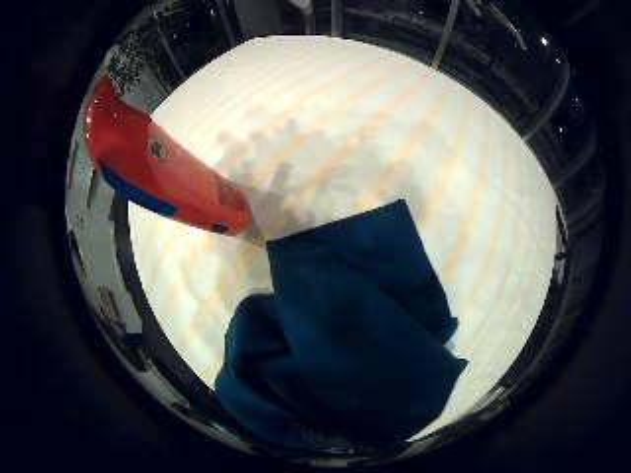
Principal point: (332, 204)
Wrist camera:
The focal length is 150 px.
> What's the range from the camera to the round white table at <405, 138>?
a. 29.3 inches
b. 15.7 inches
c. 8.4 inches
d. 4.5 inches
c
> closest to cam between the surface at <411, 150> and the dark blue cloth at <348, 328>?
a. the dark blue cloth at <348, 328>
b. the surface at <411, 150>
a
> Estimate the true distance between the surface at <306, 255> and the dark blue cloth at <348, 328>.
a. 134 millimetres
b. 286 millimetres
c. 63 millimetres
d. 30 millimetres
c
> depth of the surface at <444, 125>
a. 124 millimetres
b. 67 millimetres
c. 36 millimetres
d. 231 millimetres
d
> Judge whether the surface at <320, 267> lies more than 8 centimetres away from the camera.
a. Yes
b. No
a
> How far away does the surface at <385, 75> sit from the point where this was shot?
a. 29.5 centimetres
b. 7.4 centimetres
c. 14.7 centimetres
a
